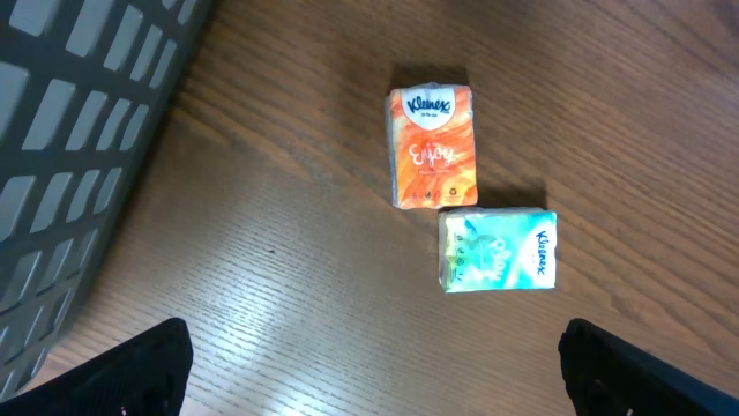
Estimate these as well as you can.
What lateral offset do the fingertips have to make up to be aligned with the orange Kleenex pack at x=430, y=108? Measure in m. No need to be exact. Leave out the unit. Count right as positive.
0.04
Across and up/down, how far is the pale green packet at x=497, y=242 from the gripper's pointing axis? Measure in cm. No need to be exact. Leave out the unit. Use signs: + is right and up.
(8, -5)
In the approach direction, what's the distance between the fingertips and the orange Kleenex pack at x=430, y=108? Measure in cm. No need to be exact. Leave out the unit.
16
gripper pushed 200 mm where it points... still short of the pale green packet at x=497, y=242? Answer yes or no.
no
